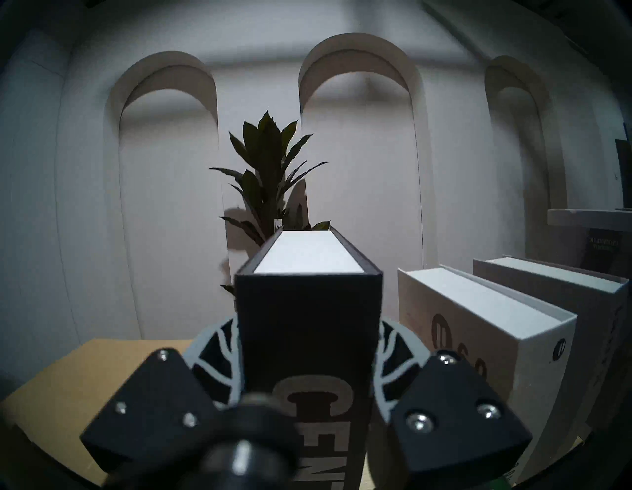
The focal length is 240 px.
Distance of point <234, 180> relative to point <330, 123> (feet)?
2.4 ft
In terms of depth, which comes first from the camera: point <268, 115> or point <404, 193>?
point <268, 115>
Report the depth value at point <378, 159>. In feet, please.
5.2 ft
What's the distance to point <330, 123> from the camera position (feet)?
5.1 ft
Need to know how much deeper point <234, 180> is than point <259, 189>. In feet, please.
0.8 ft
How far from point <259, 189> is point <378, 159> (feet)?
2.9 ft
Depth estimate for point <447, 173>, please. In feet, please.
4.7 ft
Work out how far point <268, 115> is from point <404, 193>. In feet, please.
3.4 ft
